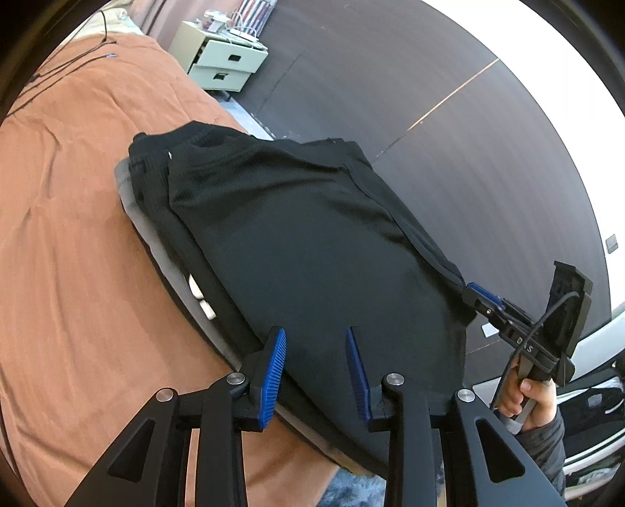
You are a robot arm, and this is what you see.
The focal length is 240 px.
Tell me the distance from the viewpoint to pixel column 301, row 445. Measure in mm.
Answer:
approximately 196 millimeters
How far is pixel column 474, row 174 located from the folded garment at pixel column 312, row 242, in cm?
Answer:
approximately 99.3 centimeters
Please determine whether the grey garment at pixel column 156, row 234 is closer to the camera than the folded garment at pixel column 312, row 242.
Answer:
yes
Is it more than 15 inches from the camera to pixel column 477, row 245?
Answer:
yes
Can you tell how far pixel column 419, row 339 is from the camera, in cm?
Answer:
approximately 21.7 centimeters
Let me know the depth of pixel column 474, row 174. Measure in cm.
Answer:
approximately 80.5 centimeters
